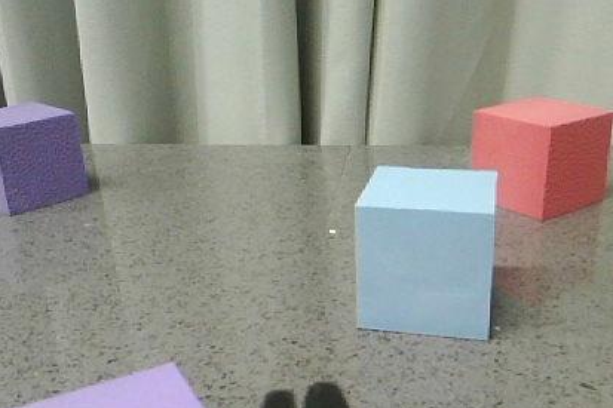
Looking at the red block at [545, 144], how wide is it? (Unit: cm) 8.5
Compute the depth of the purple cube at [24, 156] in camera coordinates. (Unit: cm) 49.0
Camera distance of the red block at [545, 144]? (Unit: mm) 437
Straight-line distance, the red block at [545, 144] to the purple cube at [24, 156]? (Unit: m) 0.335
